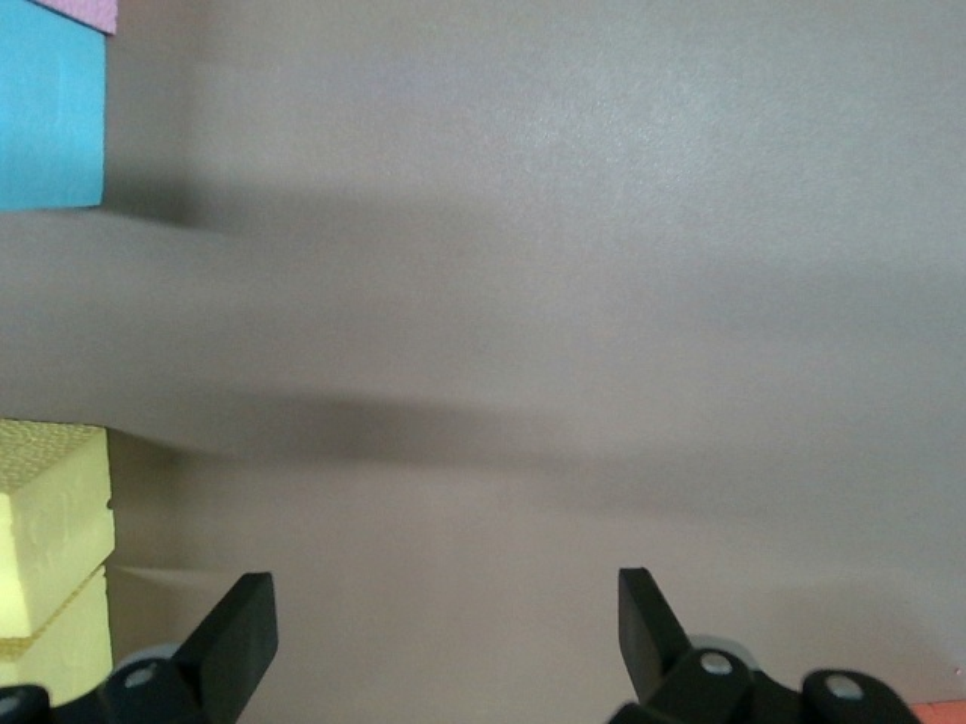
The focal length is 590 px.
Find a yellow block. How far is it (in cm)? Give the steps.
Pixel: (55, 478)
Endpoints: (57, 424), (57, 608)
Size in the image = 608 − 424 = 184 px
Real size ≈ 7.4 cm
Distance from the camera = focal length × real size / size in the image = 590 × 7.4 / 184 = 23.7 cm
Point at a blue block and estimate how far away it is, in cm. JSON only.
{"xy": [52, 56], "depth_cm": 18.4}
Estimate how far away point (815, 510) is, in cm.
29.0
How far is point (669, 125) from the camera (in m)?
0.23
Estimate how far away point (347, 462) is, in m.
0.27
